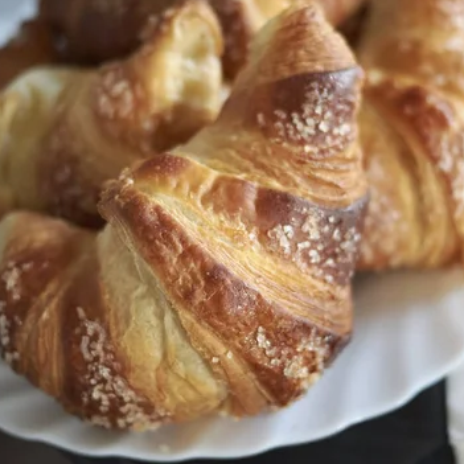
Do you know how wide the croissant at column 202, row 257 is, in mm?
70
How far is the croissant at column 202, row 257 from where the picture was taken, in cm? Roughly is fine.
30
